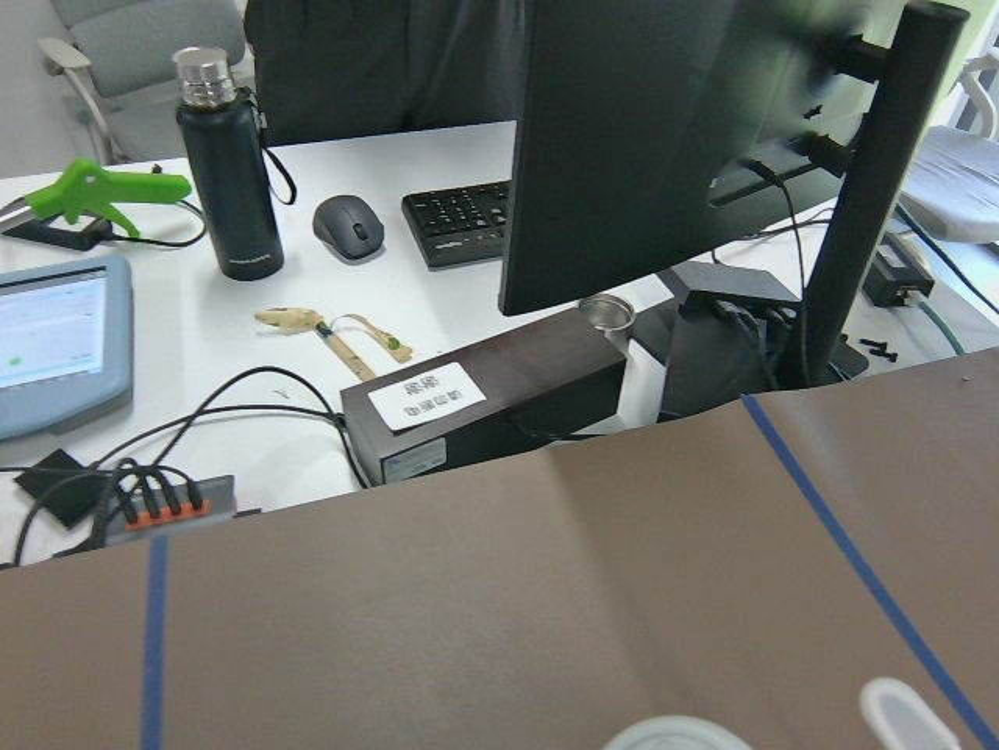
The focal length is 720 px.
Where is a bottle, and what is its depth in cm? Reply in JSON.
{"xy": [216, 117], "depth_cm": 66.3}
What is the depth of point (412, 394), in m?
0.570
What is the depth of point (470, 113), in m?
1.101
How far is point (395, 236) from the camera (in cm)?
84.9
